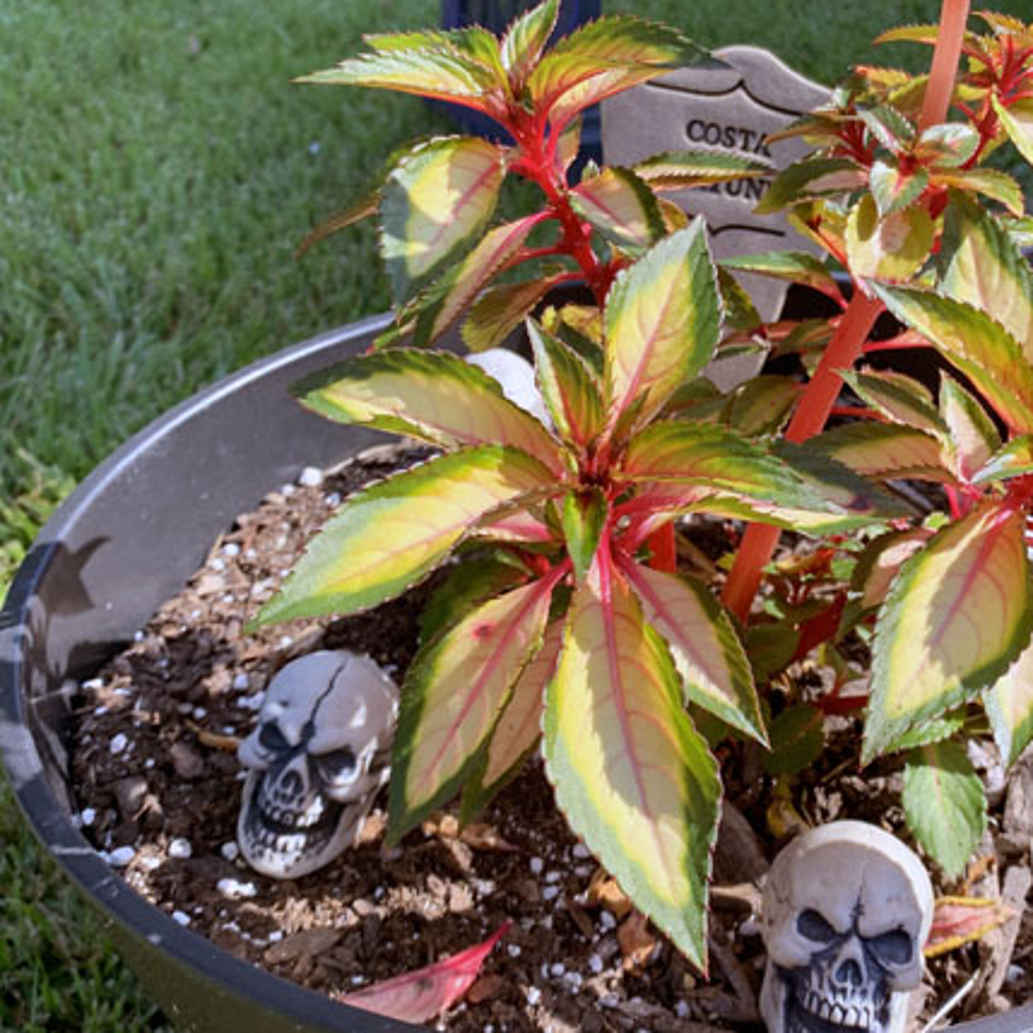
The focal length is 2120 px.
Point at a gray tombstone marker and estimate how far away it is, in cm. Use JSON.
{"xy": [730, 128], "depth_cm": 72.1}
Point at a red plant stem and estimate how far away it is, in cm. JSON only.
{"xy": [933, 114], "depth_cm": 56.5}
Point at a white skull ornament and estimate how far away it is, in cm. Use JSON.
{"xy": [843, 937], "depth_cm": 53.9}
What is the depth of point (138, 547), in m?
0.675
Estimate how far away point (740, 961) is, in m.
0.601
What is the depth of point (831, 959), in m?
0.538
